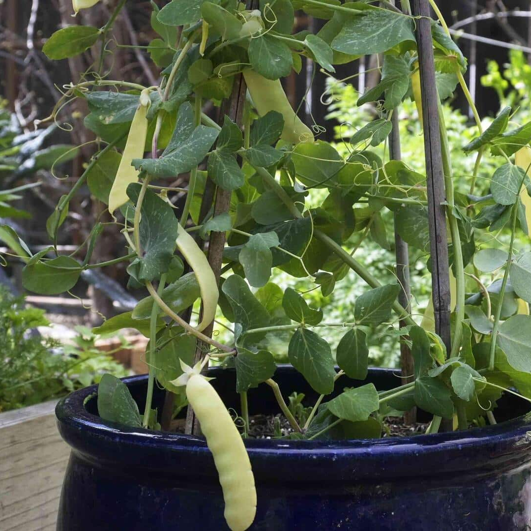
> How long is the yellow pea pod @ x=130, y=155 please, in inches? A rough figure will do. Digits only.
3
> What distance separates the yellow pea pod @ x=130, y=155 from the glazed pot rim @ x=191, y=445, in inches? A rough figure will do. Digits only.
7
